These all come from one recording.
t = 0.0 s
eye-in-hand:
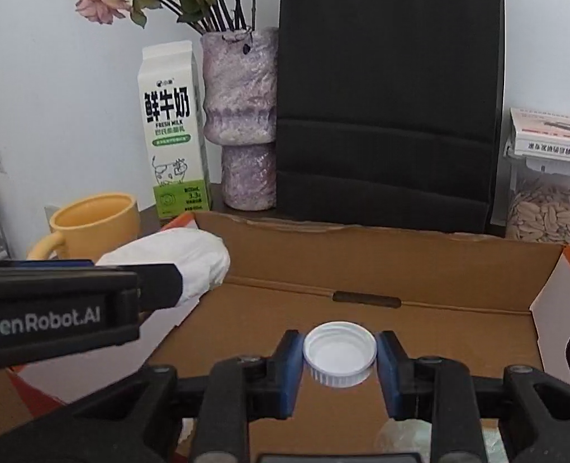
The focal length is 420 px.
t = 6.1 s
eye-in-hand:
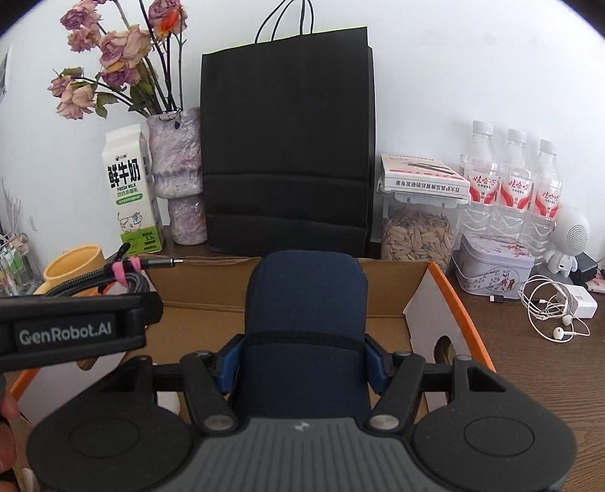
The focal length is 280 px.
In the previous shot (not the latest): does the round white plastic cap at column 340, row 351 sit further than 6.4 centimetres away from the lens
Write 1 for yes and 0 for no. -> 1
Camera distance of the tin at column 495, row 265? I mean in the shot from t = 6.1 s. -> 30.0 centimetres.
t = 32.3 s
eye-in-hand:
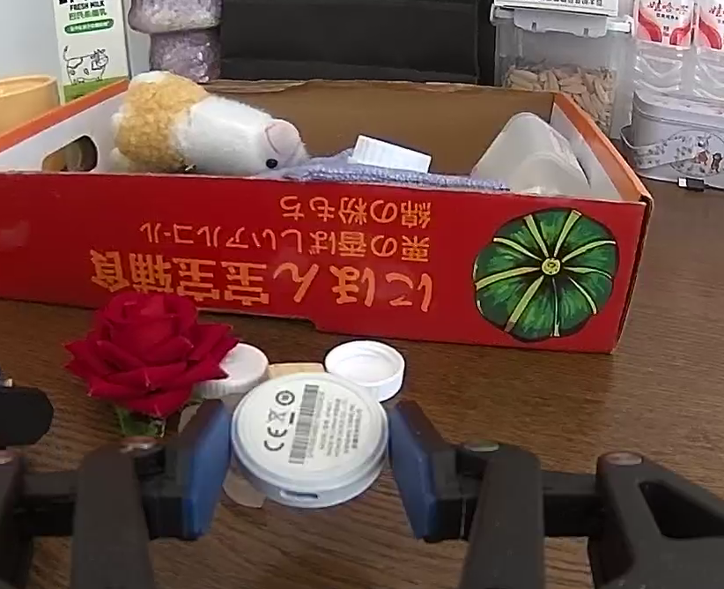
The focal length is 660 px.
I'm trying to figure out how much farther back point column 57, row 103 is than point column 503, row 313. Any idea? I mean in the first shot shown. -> 63.9 centimetres.
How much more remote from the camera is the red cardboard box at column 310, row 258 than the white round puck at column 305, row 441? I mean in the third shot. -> 12.9 centimetres.
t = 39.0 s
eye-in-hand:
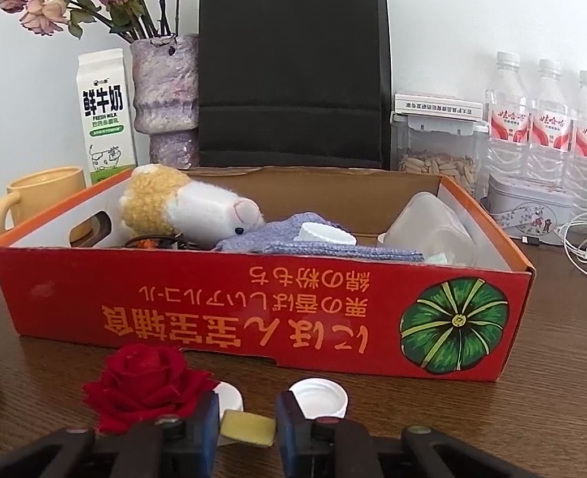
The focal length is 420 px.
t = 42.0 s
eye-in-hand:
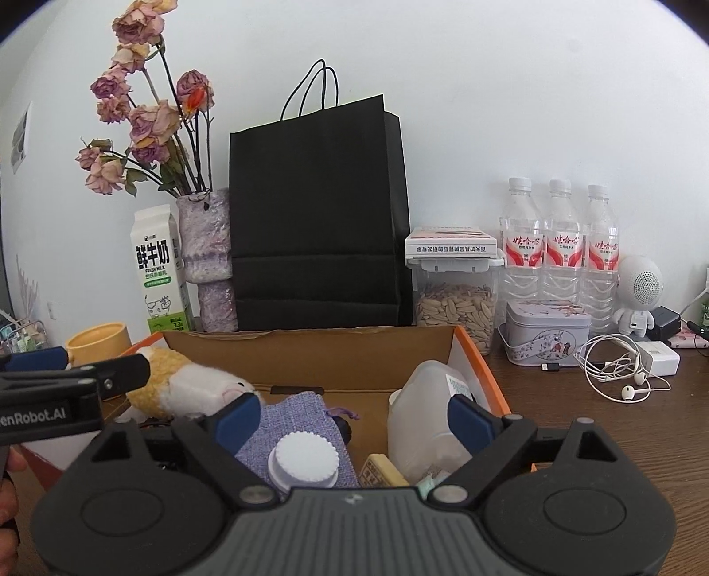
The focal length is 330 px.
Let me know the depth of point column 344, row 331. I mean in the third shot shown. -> 28.2 centimetres.
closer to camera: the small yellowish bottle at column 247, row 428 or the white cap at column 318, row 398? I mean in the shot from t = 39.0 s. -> The small yellowish bottle.
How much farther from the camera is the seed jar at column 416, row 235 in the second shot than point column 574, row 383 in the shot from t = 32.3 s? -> 8.0 centimetres.
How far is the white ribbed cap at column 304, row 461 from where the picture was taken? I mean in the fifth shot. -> 16.6 centimetres.
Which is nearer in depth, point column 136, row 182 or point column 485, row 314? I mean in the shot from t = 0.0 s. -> Point column 485, row 314.
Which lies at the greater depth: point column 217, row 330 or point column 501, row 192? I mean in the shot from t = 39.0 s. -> Point column 501, row 192.
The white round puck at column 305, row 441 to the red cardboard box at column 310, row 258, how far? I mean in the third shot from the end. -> 13.7 centimetres.
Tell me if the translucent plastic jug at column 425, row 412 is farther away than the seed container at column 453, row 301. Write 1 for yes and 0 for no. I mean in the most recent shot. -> 0
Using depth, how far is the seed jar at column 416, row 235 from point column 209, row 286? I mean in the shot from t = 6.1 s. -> 25.7 centimetres.
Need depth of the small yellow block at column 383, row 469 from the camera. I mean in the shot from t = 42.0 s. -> 17.0 centimetres.
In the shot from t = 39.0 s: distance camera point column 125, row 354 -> 17.8 centimetres.
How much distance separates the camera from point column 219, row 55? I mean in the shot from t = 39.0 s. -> 53.4 centimetres.
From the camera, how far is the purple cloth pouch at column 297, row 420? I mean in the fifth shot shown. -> 21.4 centimetres.
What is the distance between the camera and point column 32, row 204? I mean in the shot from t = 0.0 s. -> 123.7 centimetres.
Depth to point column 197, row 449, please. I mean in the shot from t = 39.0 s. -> 8.3 centimetres.
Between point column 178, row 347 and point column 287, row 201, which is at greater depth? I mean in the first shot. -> Point column 287, row 201.
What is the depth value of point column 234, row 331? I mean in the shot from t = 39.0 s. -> 22.2 centimetres.
